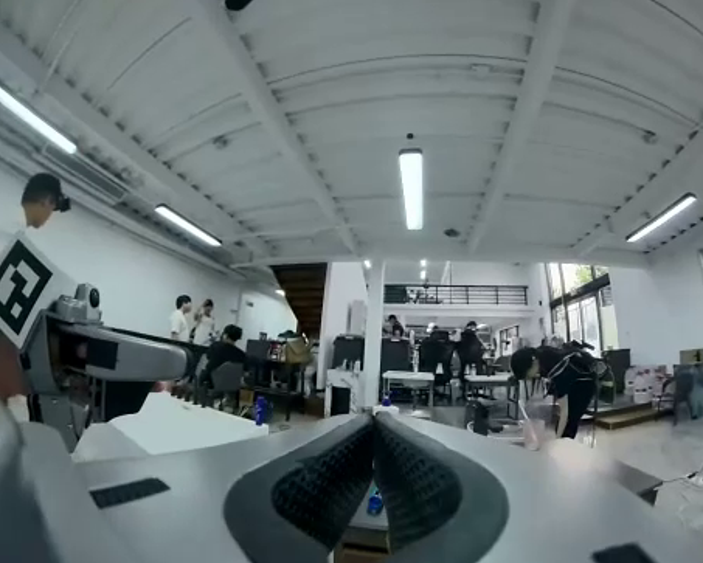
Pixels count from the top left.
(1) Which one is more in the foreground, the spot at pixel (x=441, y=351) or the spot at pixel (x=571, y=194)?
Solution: It looks like the spot at pixel (x=571, y=194) is nearer.
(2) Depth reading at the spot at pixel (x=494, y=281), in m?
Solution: Close to 6.38 metres.
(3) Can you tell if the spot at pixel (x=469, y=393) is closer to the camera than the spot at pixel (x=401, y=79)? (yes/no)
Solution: no
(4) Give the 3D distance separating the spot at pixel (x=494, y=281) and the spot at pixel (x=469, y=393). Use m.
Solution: Somewhere around 4.23 metres.
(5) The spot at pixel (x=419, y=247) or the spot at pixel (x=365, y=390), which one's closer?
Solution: It's the spot at pixel (x=365, y=390).
